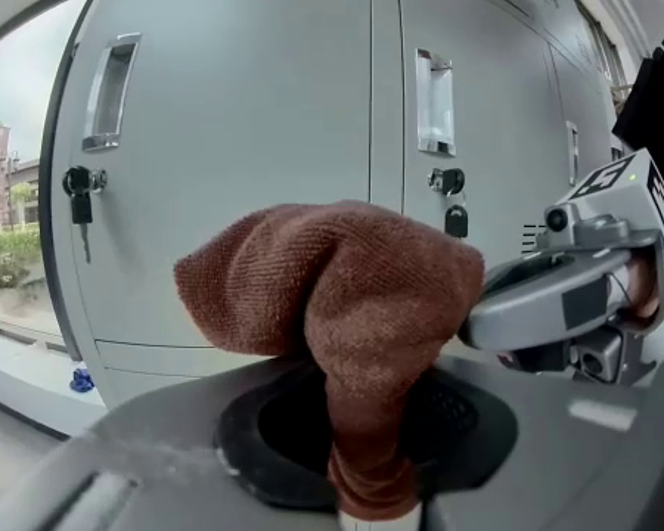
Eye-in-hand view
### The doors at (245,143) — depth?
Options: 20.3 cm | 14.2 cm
14.2 cm

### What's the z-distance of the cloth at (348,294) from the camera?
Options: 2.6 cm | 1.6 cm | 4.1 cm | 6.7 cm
6.7 cm

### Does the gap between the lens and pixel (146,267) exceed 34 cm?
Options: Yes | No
No

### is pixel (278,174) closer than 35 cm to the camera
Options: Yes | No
Yes

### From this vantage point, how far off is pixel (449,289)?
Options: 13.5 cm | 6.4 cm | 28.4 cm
6.4 cm

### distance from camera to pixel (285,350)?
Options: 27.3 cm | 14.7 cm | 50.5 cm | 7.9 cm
7.9 cm

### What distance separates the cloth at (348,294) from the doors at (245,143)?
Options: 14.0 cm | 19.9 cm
14.0 cm

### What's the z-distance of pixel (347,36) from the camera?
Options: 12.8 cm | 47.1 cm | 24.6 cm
12.8 cm

